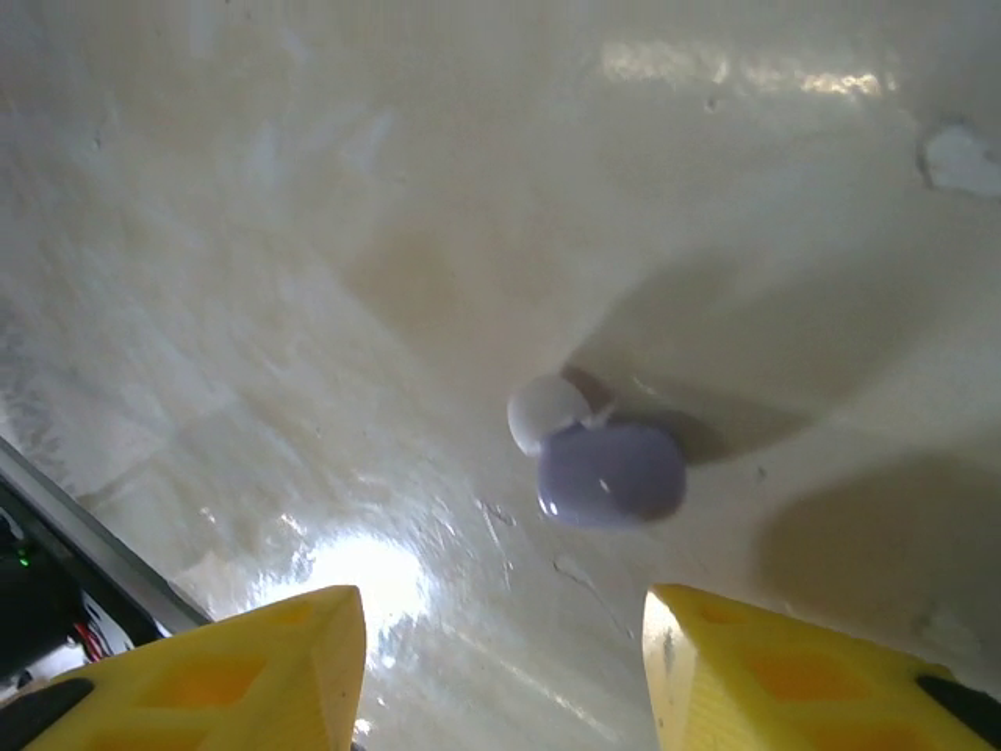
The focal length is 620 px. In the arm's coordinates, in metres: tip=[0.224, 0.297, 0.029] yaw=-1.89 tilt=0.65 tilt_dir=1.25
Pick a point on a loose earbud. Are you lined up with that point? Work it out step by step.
Loose earbud: pixel (613, 473)
Where the gripper would land if lowered vertically: (568, 548)
Gap right in the image ~ 0.011 m
Gap up in the image ~ 0.026 m
Image right, in the arm's axes = (cos(yaw), sin(yaw)) = (cos(-1.89), sin(-1.89)) = (-0.314, -0.949)
Image up, in the arm's axes = (-sin(yaw), cos(yaw)) = (0.949, -0.314)
Move = gap right * image right + gap up * image up = 0.011 * (-0.314, -0.949) + 0.026 * (0.949, -0.314) = (0.021, -0.019) m
Target = tip + move = (0.224, 0.297) + (0.021, -0.019) = (0.245, 0.278) m
Distance to move = sqrt(0.021**2 + (-0.019)**2) = 0.028 m
Lined up (within 0.02 m)? 0.028 >= 0.02, so no
